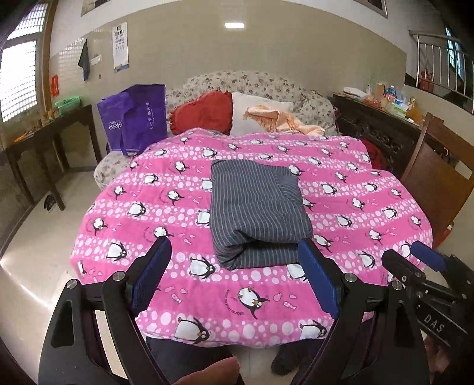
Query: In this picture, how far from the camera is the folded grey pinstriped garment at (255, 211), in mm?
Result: 344 mm
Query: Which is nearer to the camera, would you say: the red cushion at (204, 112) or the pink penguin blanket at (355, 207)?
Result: the pink penguin blanket
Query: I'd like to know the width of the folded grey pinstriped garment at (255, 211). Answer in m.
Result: 0.192 m
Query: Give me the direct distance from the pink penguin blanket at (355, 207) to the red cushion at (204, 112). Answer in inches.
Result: 37.7 in
